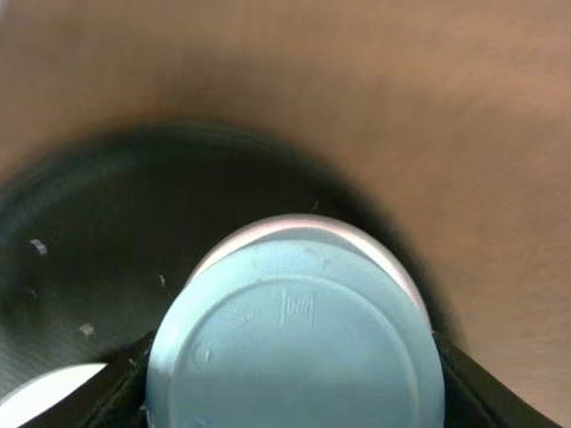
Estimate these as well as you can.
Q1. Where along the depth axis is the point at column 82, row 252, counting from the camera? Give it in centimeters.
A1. It's roughly 26.6 centimeters from the lens.

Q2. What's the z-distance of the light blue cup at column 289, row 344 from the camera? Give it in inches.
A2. 2.9 inches or so.

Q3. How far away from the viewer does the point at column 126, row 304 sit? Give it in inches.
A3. The depth is 10.0 inches.

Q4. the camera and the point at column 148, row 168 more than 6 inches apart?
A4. yes

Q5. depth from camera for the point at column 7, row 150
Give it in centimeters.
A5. The point at column 7, row 150 sits about 30.0 centimeters away.

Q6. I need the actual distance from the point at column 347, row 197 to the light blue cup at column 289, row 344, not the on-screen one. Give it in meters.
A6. approx 0.178 meters

